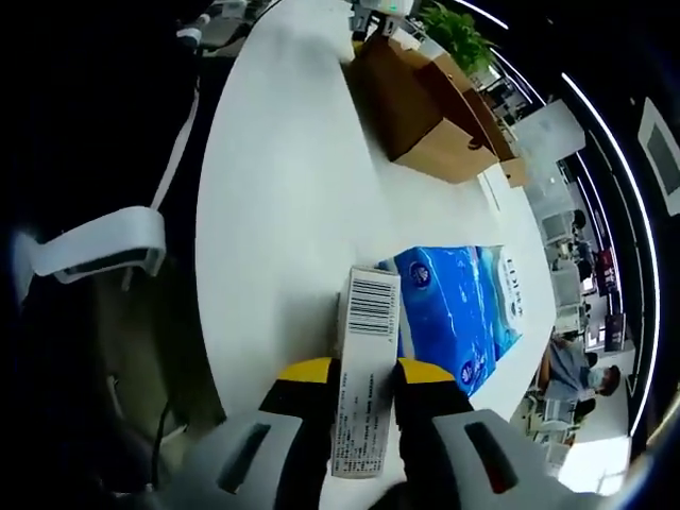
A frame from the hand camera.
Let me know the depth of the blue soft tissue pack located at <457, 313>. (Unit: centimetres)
15.7 centimetres

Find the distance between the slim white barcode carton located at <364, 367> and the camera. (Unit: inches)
4.0 inches

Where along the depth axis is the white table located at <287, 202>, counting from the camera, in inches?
6.8 inches

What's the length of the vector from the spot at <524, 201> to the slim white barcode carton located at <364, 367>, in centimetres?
98.2 centimetres

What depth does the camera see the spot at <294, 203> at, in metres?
0.176 metres

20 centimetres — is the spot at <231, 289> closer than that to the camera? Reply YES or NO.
YES

